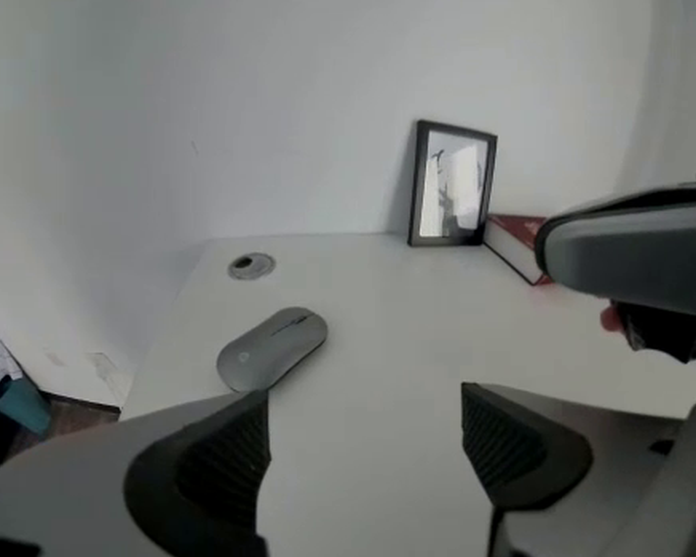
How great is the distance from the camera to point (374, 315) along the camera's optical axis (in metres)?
0.28

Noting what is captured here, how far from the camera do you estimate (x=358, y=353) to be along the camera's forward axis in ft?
0.77

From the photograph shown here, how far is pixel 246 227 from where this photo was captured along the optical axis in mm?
394

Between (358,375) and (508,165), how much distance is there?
1.517 ft

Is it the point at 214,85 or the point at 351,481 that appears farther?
the point at 214,85

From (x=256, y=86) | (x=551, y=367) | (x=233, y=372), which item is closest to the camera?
(x=233, y=372)

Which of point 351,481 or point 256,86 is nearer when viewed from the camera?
point 351,481

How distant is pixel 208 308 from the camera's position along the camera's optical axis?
0.27 m

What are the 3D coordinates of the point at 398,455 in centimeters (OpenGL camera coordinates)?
(3.7, -13.7, -16.0)

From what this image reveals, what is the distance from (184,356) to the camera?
0.22 m

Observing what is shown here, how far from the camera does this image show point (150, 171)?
1.000ft

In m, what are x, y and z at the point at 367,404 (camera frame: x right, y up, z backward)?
(0.016, -0.108, -0.194)

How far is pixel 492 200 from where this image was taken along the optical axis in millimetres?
425

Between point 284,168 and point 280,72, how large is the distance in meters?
0.14

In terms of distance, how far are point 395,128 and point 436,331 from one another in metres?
0.30

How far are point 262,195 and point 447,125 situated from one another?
0.32 metres

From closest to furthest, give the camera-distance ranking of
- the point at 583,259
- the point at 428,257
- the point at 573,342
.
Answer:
the point at 583,259 < the point at 573,342 < the point at 428,257

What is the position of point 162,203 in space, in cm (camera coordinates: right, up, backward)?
(-31.5, 12.3, -34.1)

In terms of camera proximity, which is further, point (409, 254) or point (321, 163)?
point (409, 254)

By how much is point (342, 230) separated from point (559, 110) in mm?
507

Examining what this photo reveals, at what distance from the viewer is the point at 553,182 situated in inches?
16.35

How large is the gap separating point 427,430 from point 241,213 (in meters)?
0.39

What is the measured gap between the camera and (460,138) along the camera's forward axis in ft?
1.10
